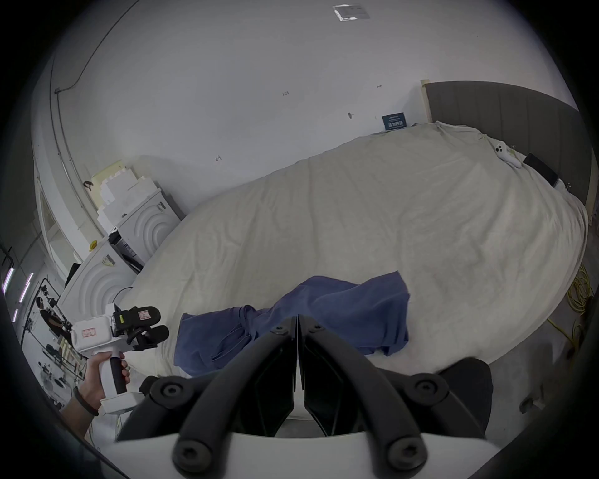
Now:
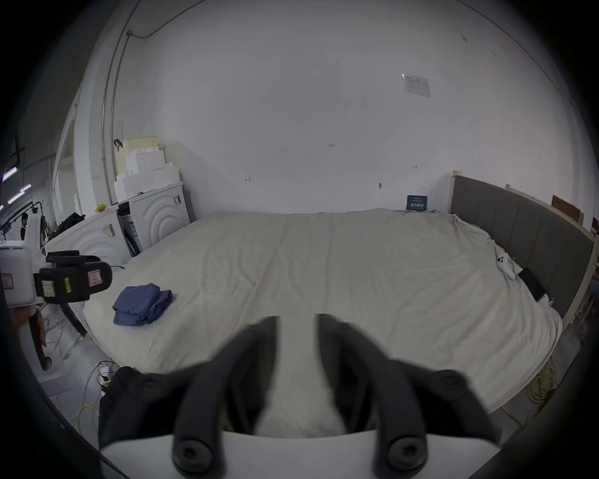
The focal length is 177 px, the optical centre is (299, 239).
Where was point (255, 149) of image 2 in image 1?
[213, 127]
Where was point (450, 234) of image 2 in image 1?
[437, 138]
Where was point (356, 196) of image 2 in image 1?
[329, 133]
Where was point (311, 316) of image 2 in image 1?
[301, 252]
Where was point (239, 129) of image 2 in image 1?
[192, 116]
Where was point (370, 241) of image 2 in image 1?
[352, 165]
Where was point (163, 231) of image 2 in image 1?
[158, 240]
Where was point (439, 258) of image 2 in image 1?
[431, 160]
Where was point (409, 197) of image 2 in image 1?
[385, 118]
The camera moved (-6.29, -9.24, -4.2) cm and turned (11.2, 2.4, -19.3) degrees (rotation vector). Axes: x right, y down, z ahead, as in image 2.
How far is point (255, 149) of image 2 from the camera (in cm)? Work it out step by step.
Same point in image 1: (213, 127)
Lens distortion: too large to triangulate
Estimated depth ≈ 118.3 cm
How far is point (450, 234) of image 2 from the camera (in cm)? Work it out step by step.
Same point in image 1: (437, 138)
Lens distortion: too large to triangulate
Estimated depth ≈ 70.4 cm
